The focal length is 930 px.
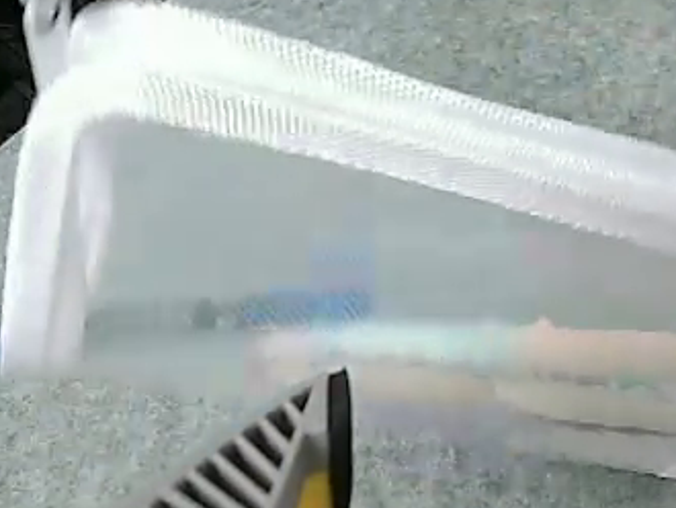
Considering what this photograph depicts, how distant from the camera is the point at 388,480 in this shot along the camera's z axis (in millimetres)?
337

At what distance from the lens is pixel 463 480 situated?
1.073 feet

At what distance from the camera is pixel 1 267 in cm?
46.9

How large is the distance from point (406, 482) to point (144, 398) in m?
0.12

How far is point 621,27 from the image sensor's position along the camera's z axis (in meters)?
0.42

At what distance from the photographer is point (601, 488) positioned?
1.015 feet

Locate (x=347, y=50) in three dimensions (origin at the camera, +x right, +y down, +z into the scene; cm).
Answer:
(0.5, -10.4, 47.3)

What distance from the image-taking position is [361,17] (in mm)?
481

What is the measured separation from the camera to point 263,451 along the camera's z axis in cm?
11.7

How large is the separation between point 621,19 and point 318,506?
0.36 m

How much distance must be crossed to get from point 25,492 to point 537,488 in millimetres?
210

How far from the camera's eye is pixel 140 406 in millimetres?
393

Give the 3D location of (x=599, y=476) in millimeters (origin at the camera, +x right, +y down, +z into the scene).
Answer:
(89, 75, 312)

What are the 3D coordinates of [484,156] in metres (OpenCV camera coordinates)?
(0.025, -0.017, 0.159)

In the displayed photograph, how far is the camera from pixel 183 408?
385mm
